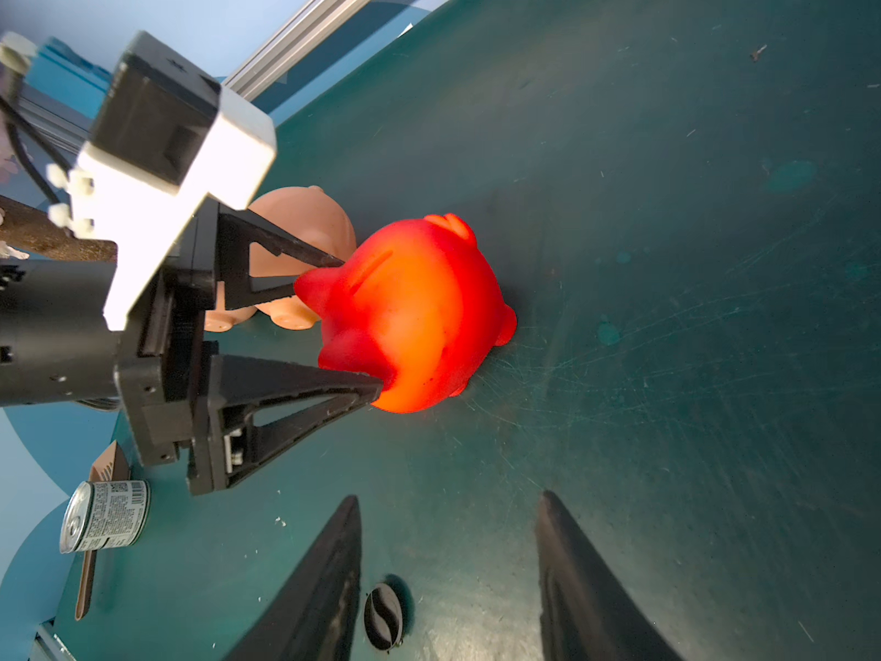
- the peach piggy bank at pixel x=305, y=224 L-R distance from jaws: left 5 in
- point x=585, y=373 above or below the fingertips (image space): above
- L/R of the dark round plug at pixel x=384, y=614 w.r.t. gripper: left
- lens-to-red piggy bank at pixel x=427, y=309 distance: 8 in
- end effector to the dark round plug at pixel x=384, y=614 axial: 3 in
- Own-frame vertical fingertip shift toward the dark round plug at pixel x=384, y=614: down
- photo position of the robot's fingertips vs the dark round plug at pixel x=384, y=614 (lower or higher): higher
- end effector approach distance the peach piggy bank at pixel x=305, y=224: 10 in
